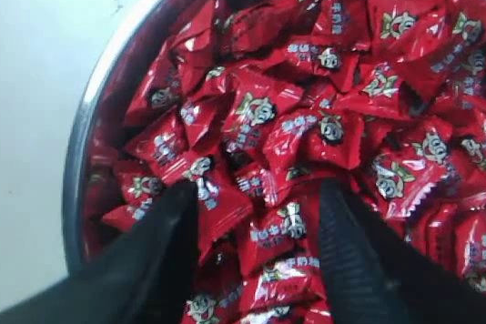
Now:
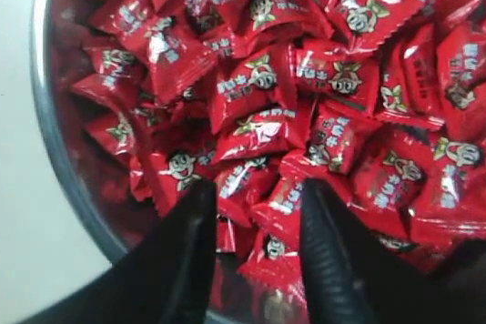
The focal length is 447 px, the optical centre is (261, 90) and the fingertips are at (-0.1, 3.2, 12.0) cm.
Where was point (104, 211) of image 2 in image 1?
out of view
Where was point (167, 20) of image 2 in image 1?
[206, 163]
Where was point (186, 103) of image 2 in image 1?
[215, 245]
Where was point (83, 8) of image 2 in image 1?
[120, 133]
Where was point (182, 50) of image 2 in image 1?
[220, 198]
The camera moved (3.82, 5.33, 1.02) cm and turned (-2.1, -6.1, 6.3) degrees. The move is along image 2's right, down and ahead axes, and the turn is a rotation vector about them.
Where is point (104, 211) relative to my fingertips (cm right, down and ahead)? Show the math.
Same point in image 1: out of view, so can't triangulate
Estimated depth ≈ 17.8 cm
Right of the camera = (x − centre x) × depth / focal length = (104 − 261) × 17.8 / 447 = -6.3 cm
Down from the camera = (y − centre y) × depth / focal length = (211 − 90) × 17.8 / 447 = 4.8 cm
From the fingertips = (right, down, depth) − fingertips = (-6.3, 4.8, 17.8) − (-0.1, 3.2, 12.0) = (-6.2, 1.6, 5.8) cm
Between the fingers? no
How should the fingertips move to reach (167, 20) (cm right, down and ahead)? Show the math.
Same point in image 1: (206, 163)
Lens distortion: small
Corrected for the turn = (206, 163) rotated by (2.1, 6.1, -6.3) degrees = (261, 149)
Shift in y = 149 − 20 = 129 px
Pixels from centre = 149 − 90 = 59 px
Depth = (focal length × move down − pixels from centre × move ahead) / shift = (447 × 5.33 − 59 × 1.02) / 129 = (2382.51 − 60.18) / 129 = 2322.33 / 129 = 18.0 cm
Right of the camera = (x − centre x) × depth / focal length = (167 − 261) × 18.0 / 447 = -3.8 cm
Down from the camera = (y − centre y) × depth / focal length = (20 − 90) × 18.0 / 447 = -2.8 cm
From the fingertips = (right, down, depth) − fingertips = (-3.8, -2.8, 18.0) − (-0.1, 3.2, 12.0) = (-3.7, -6.0, 6.0) cm
Between the fingers? no
